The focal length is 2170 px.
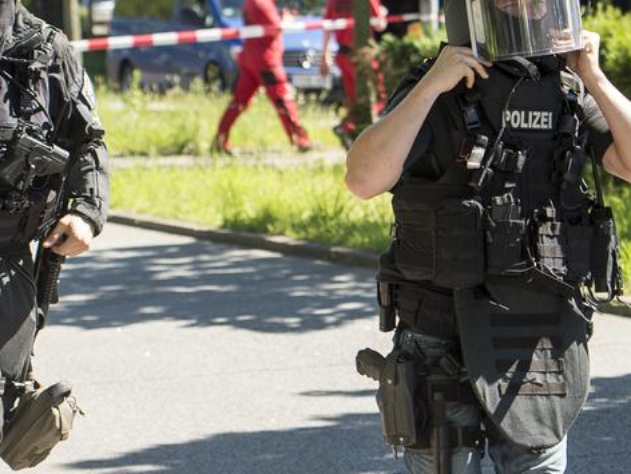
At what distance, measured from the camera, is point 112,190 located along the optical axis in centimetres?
1759

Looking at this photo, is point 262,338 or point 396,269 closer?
point 396,269

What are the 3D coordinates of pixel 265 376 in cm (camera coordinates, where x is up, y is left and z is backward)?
(-63, 23, -973)

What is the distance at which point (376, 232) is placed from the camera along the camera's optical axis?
46.0 feet

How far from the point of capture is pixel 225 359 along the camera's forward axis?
10.3 metres

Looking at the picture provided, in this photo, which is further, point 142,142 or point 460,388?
point 142,142

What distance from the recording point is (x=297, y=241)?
46.6 feet

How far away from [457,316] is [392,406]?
245mm

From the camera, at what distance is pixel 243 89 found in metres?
19.8

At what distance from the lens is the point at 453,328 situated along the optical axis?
4.80 meters

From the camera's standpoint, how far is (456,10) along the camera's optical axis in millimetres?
4637

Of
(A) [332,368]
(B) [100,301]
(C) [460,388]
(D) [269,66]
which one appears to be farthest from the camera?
(D) [269,66]

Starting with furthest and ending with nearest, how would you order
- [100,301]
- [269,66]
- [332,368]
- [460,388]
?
[269,66] → [100,301] → [332,368] → [460,388]

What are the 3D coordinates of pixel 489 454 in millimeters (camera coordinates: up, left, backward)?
(-492, -395, -4901)

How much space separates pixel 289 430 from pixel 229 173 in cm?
905

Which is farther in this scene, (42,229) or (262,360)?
(262,360)

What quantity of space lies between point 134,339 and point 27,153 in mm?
5699

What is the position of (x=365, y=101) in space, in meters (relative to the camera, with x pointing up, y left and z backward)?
(1.12, -0.41, -17.90)

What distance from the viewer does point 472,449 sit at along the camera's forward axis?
4.80m

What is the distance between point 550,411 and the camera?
4.73 metres

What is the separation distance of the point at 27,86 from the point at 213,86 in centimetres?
2043

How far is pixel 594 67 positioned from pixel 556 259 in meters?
0.43

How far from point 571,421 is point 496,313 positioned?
12.9 inches
